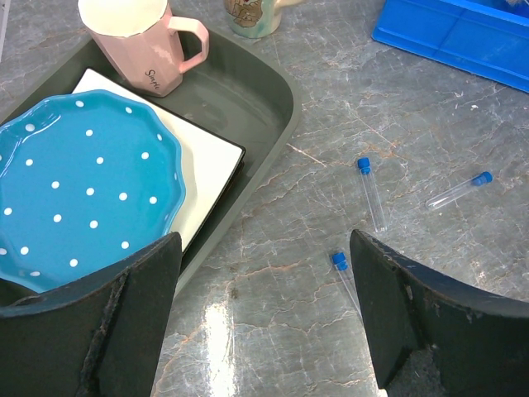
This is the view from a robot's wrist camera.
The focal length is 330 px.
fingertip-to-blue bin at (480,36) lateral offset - 24.5 cm to the right
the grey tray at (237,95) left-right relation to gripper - left
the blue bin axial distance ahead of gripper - 29.8 cm
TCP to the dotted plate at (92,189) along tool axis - 12.6 cm
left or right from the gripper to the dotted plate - left
